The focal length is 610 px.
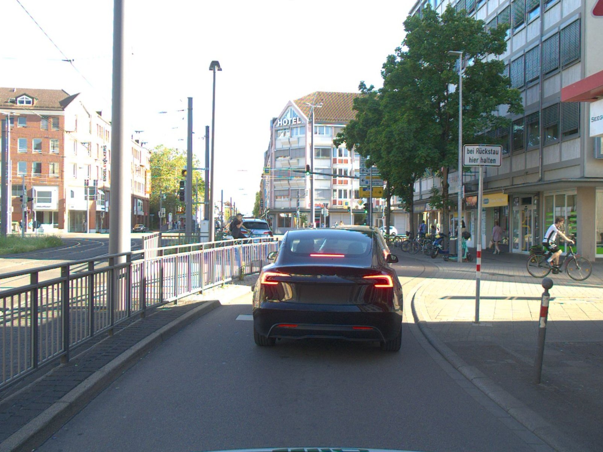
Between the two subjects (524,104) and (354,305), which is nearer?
(354,305)

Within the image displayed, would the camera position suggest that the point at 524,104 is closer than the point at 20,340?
No

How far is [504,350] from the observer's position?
24.3 feet

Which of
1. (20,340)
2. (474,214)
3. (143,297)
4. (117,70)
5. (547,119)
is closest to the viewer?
(20,340)

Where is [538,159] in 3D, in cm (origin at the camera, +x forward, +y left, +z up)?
(3011, -1163, 313)

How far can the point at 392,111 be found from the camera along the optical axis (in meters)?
31.3

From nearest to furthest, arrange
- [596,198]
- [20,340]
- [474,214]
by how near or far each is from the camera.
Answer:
[20,340] < [596,198] < [474,214]

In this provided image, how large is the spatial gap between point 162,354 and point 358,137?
31.6 metres

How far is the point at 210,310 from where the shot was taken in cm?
1029

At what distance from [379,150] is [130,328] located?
28107 mm

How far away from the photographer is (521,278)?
17684 millimetres

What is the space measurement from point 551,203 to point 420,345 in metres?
24.0

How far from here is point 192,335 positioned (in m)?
8.22

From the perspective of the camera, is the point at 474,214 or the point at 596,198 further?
the point at 474,214

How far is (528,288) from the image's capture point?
14.8 meters

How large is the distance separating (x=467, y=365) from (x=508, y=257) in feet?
76.6

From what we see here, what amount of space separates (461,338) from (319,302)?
252cm

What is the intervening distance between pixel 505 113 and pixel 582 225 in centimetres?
1016

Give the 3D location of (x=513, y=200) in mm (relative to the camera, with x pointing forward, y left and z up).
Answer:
(33090, -11416, 1299)

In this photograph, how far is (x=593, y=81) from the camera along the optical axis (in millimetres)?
8880

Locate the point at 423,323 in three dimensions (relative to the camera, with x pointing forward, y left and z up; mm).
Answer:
(9473, -1891, -1439)

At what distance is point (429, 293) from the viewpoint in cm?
1334

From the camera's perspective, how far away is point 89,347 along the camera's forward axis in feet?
22.2
